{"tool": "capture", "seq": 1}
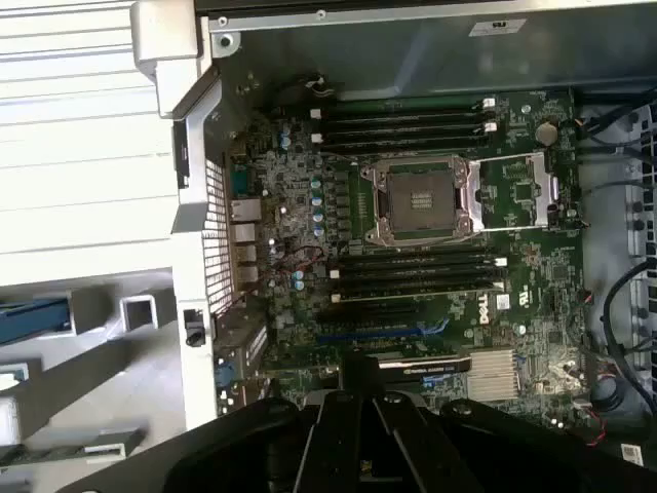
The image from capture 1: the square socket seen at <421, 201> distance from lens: 35 cm
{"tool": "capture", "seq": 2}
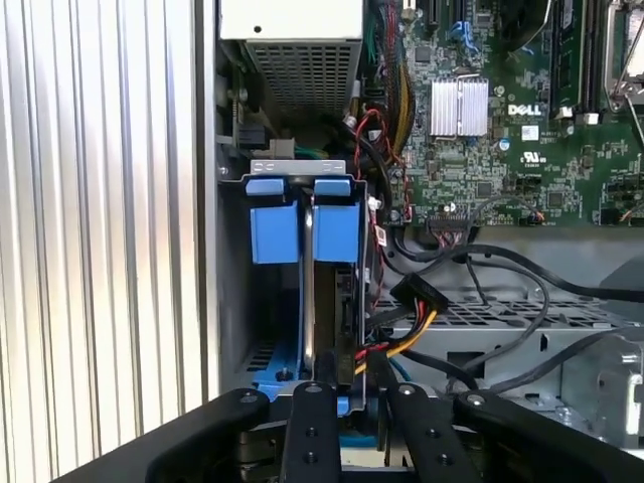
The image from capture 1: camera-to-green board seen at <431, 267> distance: 35 cm
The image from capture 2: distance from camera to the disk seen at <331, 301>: 20 cm
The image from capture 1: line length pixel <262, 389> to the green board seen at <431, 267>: 17 cm
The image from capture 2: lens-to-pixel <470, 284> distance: 34 cm
